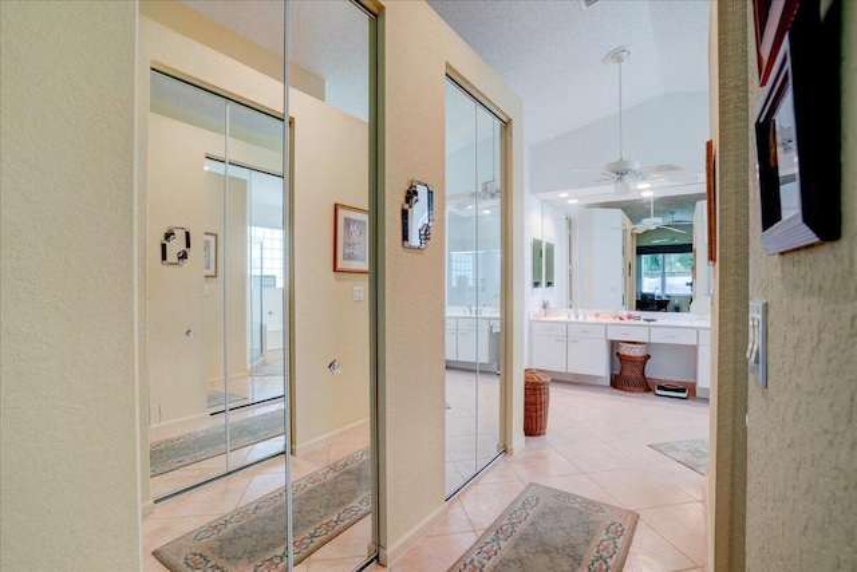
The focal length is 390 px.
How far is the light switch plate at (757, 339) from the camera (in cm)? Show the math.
Opposite edges: (760, 301), (760, 387)
True size ≈ 15.6 cm
Apparent size = 387 − 301 = 86 px
Depth = focal length × true size ÷ apparent size = 390 × 15.6 ÷ 86 = 70.7 cm
